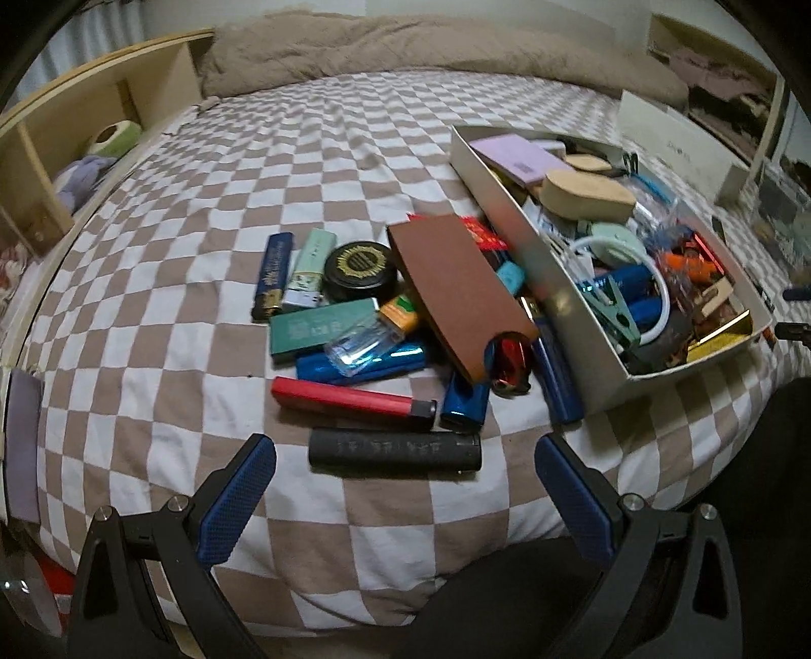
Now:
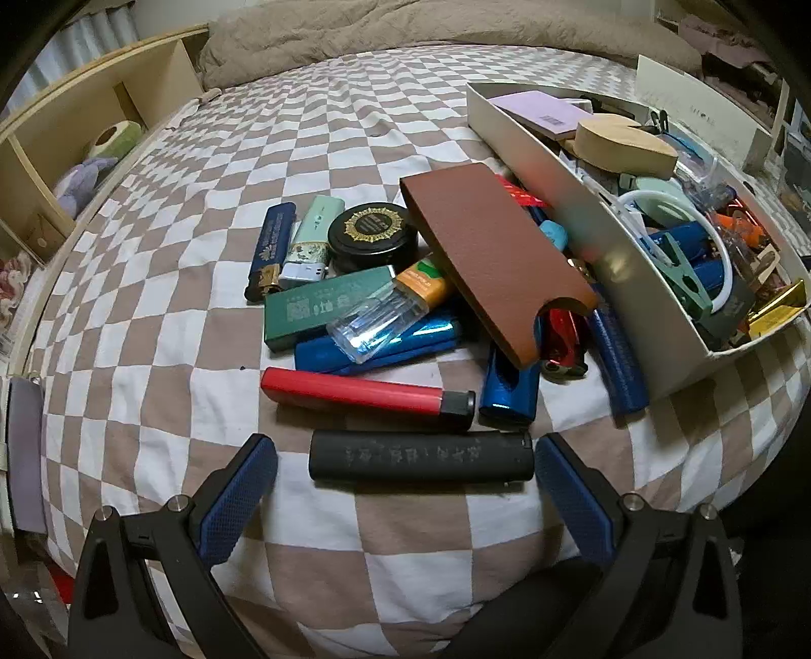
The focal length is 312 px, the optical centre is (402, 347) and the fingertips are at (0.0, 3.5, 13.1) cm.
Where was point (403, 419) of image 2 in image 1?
[382, 420]
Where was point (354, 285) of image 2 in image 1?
[344, 313]
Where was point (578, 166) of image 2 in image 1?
[542, 212]
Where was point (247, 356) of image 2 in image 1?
[253, 366]
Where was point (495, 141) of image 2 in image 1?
[472, 183]
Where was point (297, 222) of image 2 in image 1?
[295, 251]
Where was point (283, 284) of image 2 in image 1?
[285, 307]
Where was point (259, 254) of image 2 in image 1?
[262, 278]
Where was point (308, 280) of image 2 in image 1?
[306, 306]
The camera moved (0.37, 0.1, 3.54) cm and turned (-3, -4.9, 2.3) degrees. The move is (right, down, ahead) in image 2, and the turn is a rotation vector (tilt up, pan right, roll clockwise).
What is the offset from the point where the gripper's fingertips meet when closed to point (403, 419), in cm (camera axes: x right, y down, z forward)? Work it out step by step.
In image 1: (382, 420)
Lens distortion: small
With the camera's turn undone = (382, 420) rotated by (3, 4.9, -2.3) degrees = (411, 403)
Parallax in y = 403 − 419 = -16 px
Pixels from centre = 403 − 347 = 56 px
Depth = (focal length × move down − pixels from centre × move ahead) ÷ parallax = (312 × 0.1 − 56 × 3.54) ÷ (-16) = (31.2 − 198.24) ÷ (-16) = -167.04 ÷ (-16) = 10.4 cm
Right of the camera = (x − centre x) × depth ÷ focal length = (403 − 402) × 10.4 ÷ 312 = 0.0 cm
Down from the camera = (y − centre y) × depth ÷ focal length = (419 − 347) × 10.4 ÷ 312 = 2.4 cm
From the fingertips = (right, down, depth) − fingertips = (0.0, 2.4, 10.4) − (0.0, 3.5, 13.1) = (0.0, -1.1, -2.7) cm
Between the fingers? maybe
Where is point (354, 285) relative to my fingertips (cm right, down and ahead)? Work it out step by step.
In image 1: (344, 313)
Lens distortion: too large to triangulate
Depth ≈ 14.1 cm
Right of the camera = (x − centre x) × depth ÷ focal length = (354 − 402) × 14.1 ÷ 312 = -2.2 cm
Down from the camera = (y − centre y) × depth ÷ focal length = (285 − 347) × 14.1 ÷ 312 = -2.8 cm
From the fingertips = (right, down, depth) − fingertips = (-2.2, -2.8, 14.1) − (0.0, 3.5, 13.1) = (-2.2, -6.3, 1.0) cm
Between the fingers? no
